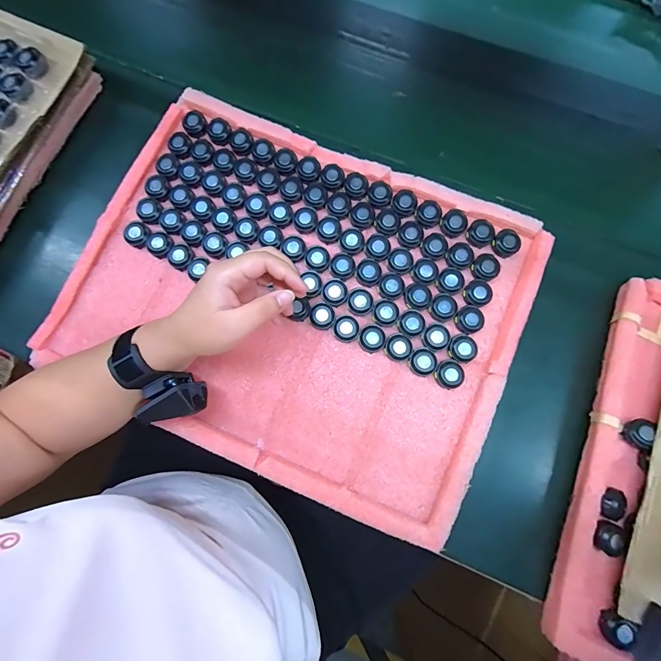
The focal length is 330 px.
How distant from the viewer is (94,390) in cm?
29.9

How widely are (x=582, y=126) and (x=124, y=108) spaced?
638mm

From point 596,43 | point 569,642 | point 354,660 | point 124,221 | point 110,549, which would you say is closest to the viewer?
point 110,549

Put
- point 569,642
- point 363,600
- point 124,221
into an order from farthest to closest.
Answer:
point 363,600 → point 124,221 → point 569,642

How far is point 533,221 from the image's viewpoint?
0.379 metres

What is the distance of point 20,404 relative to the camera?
30.5 centimetres

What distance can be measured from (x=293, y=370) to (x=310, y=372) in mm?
19

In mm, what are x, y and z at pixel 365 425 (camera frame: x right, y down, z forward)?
(38, 102, 355)

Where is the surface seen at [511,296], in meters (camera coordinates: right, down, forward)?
(0.205, -0.038, 0.373)

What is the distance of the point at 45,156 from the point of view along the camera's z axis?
1.383 ft

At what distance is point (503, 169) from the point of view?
0.506 meters

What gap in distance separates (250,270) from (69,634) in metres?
0.252

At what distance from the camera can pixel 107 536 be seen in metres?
0.253

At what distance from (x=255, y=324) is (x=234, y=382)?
127mm

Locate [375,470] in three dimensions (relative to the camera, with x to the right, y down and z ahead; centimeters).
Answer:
(4.7, 14.8, 34.7)

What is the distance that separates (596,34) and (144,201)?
0.773 meters

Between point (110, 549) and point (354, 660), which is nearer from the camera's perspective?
point (110, 549)

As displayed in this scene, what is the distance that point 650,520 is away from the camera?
1.036 ft

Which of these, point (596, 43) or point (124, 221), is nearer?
point (124, 221)

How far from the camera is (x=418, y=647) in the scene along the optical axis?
0.692 meters

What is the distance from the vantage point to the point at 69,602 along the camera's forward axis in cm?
20.5

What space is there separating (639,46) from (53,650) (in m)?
0.961

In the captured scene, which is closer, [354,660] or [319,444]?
[319,444]
